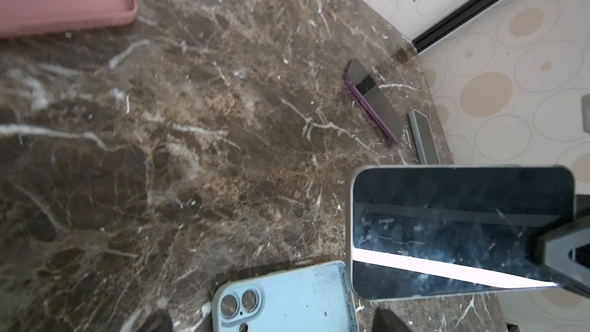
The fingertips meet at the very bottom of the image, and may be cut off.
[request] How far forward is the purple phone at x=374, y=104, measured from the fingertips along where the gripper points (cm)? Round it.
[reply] 36 cm from the fingertips.
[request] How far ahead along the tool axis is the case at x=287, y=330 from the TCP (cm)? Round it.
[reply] 7 cm forward.
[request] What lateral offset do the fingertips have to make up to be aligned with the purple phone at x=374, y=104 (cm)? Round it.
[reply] Roughly 17 cm to the right for the purple phone at x=374, y=104.
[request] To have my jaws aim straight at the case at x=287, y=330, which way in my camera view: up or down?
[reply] In the picture, down.
